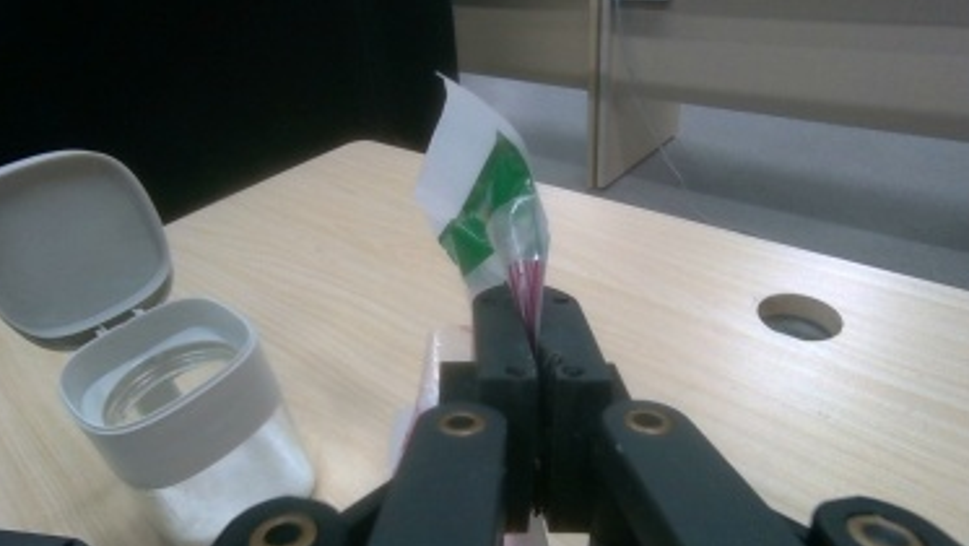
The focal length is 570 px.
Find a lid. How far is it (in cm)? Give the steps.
Pixel: (53, 224)
Edge pixels: (19, 163), (100, 326)
Size in pixels = √((100 − 19)² + (326 − 163)²) = 182 px
True size ≈ 7.6 cm
Depth = focal length × true size ÷ size in pixels = 570 × 7.6 ÷ 182 = 23.8 cm
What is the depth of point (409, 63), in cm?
140.0
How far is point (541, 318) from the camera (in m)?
0.10
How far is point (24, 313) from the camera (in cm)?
23.7
